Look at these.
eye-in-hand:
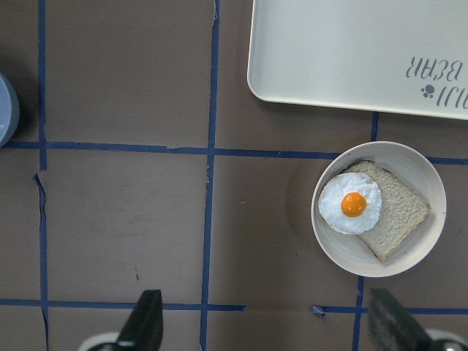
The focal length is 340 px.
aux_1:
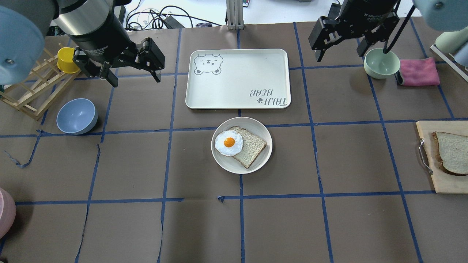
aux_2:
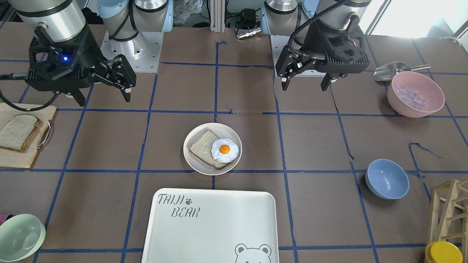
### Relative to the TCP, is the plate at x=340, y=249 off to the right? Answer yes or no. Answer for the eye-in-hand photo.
yes

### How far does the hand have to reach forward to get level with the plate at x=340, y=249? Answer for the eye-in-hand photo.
34.0 cm

